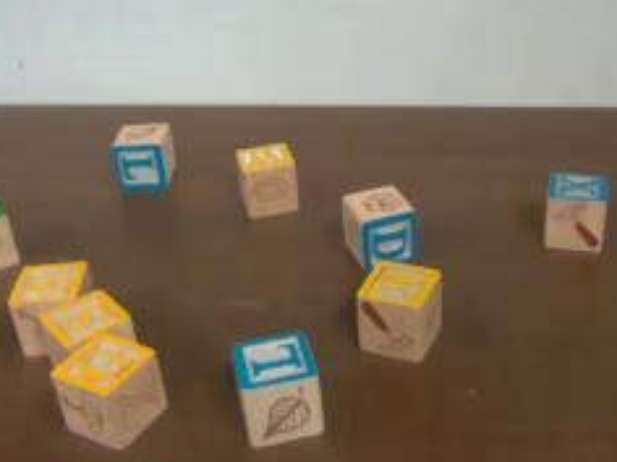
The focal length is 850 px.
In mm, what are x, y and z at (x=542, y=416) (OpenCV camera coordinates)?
(96, 76, 343)

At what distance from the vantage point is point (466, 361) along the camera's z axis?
0.377m

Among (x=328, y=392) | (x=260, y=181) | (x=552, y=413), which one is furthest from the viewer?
(x=260, y=181)

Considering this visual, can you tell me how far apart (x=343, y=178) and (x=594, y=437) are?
0.836ft

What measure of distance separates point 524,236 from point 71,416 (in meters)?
0.252

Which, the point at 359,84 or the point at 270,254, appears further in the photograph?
the point at 359,84

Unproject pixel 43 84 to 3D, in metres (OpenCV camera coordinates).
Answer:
(-0.206, -0.115, 0.679)

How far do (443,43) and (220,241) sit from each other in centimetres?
23.8

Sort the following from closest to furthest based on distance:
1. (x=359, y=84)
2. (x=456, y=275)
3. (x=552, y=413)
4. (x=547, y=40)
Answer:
(x=552, y=413) → (x=456, y=275) → (x=547, y=40) → (x=359, y=84)

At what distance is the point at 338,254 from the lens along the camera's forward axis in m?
0.462

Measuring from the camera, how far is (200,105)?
66.1 centimetres

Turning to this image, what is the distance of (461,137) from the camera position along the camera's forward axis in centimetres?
58.2

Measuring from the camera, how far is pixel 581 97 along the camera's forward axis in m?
0.611

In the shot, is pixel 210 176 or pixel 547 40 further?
pixel 547 40

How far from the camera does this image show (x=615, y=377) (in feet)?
1.180

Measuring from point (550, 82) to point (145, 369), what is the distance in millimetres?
392

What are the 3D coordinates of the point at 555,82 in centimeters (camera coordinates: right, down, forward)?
(18.2, -11.0, 60.8)

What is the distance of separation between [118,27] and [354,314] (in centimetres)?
34.1

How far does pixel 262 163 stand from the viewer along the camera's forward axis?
0.500 meters

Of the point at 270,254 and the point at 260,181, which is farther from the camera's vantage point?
the point at 260,181

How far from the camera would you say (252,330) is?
0.409m

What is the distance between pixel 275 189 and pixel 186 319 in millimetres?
113

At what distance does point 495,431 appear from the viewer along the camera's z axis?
0.338m
